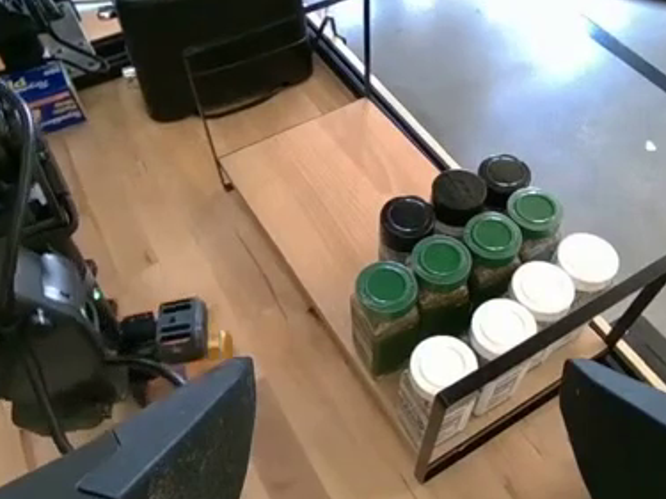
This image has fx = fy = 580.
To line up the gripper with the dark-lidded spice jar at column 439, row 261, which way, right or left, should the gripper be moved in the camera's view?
right
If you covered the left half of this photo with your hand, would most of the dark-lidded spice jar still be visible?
yes
